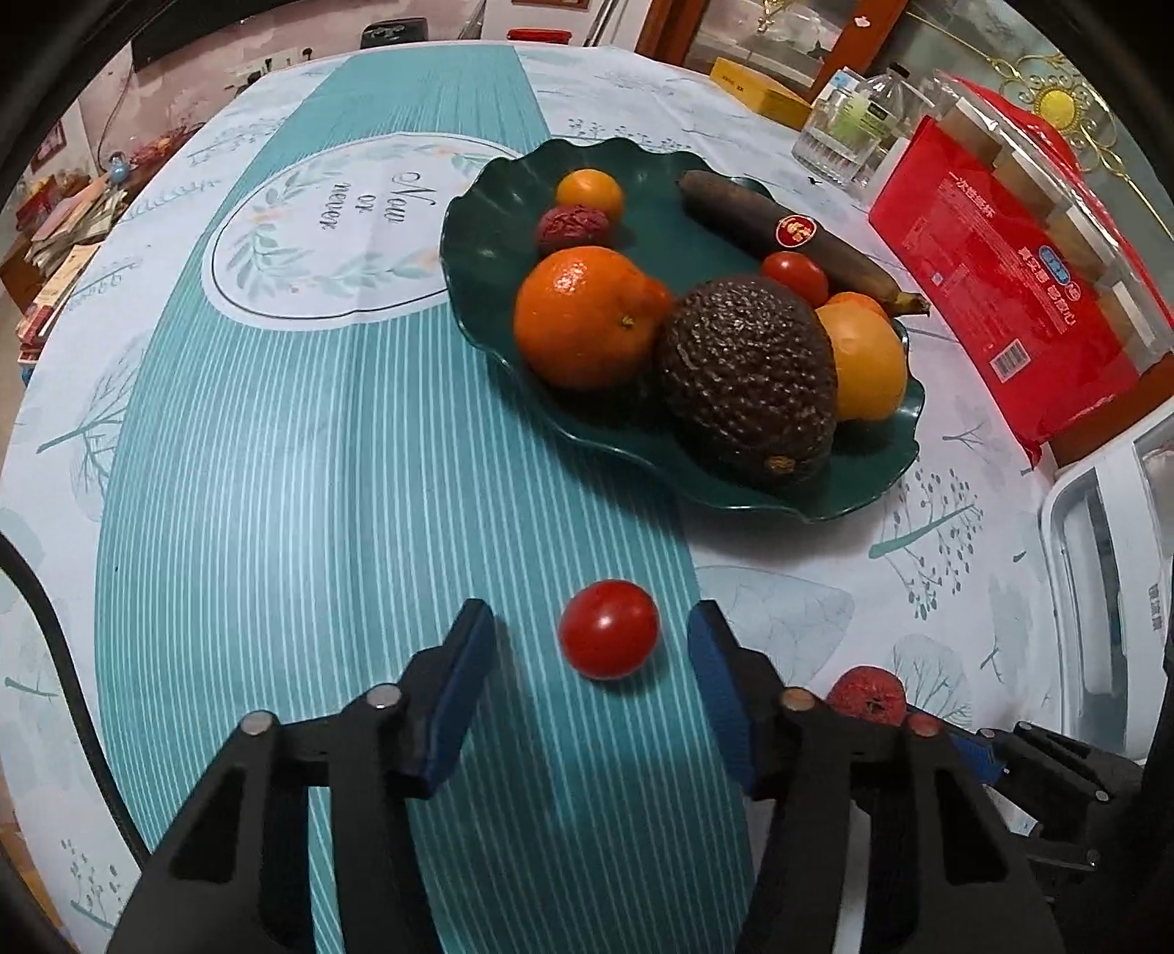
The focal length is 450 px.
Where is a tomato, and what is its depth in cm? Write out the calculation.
Location: (609, 624)
Opposite edges: (558, 629), (658, 629)
Size in the image = 658 - 558 = 100 px
Real size ≈ 2.6 cm
Depth = focal length × real size / size in the image = 450 × 2.6 / 100 = 11.7 cm
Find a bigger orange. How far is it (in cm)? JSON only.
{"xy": [588, 316], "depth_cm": 11.6}
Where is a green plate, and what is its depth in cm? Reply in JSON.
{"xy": [486, 240], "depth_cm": 16.3}
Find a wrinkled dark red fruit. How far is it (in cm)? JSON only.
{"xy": [870, 693], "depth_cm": 12.1}
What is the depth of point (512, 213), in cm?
17.7
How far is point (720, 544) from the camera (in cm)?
15.2
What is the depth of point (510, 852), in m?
0.101
